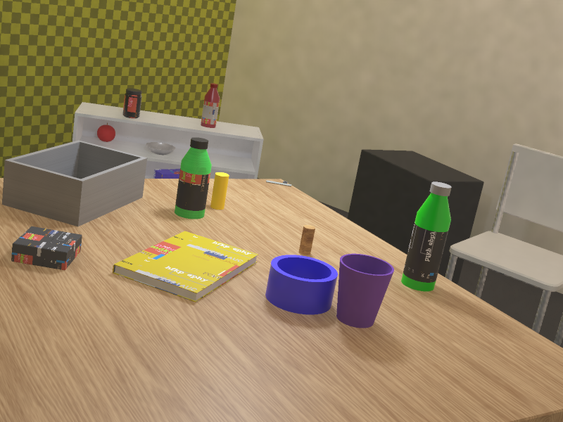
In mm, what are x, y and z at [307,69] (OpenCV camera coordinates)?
(167, -900, 4890)

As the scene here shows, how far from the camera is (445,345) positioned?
101.5 centimetres

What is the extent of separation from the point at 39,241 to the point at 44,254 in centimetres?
2.8

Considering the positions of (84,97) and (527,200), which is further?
(84,97)

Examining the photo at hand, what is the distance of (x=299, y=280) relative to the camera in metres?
1.02

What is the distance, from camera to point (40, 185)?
1.20 metres

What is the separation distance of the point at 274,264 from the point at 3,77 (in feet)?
10.99

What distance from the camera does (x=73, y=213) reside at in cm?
119.6

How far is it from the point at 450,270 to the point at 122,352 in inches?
91.94

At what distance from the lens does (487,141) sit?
422.6cm

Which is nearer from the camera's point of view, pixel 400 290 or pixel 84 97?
pixel 400 290

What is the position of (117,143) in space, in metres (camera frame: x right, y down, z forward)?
(-0.686, -0.283, 3.214)

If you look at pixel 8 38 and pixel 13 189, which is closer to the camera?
pixel 13 189

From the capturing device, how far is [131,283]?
1033 mm

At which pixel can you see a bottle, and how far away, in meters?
[193,181], 1.304 meters

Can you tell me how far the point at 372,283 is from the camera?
993 mm

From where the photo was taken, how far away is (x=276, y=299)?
1.04 metres

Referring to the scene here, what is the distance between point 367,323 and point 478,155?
3422 millimetres
